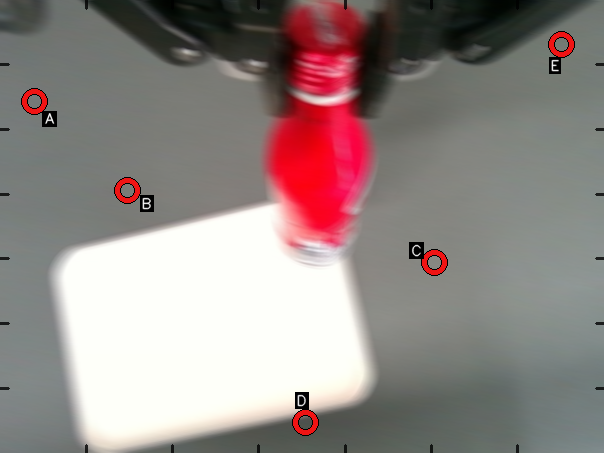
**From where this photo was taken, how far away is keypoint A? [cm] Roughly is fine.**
54 centimeters

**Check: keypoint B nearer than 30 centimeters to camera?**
No

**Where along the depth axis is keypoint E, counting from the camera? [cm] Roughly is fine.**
50 centimeters

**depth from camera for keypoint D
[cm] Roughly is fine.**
49 centimeters

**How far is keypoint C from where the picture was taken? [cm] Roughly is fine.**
49 centimeters

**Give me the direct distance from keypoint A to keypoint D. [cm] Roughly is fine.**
58 centimeters

